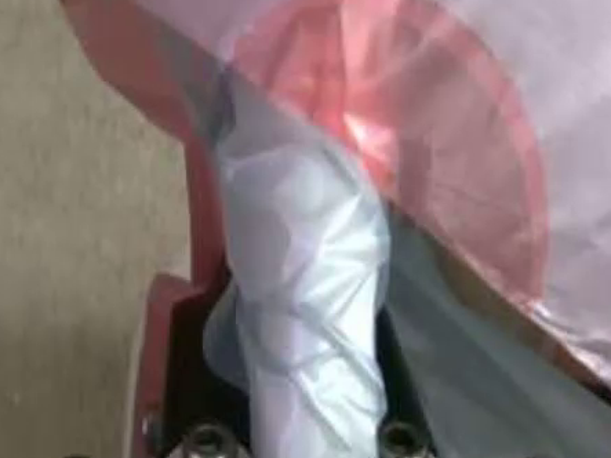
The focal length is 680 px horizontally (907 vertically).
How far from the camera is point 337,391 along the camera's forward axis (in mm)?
100

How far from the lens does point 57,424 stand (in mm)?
377

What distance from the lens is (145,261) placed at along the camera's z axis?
0.436 meters

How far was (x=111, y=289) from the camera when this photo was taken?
16.53 inches

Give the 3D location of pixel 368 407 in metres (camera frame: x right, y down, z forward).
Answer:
(0.009, 0.020, 0.103)

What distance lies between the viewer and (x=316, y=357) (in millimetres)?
100

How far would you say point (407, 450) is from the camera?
10.6cm

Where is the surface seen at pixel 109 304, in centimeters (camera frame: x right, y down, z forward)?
(-12.5, 3.6, 41.6)

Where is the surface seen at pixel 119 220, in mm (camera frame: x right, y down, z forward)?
(-124, -5, 438)

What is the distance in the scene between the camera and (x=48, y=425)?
37.5cm

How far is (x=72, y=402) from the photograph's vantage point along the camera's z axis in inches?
15.16

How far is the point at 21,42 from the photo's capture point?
1.479 feet
